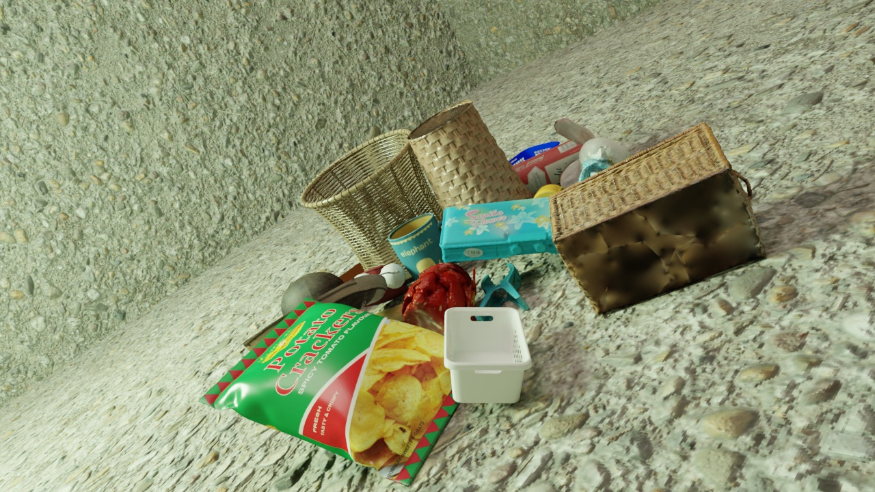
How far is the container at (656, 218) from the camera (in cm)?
65.4
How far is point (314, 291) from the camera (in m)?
1.069
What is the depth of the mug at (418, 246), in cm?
99.2
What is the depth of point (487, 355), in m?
0.609
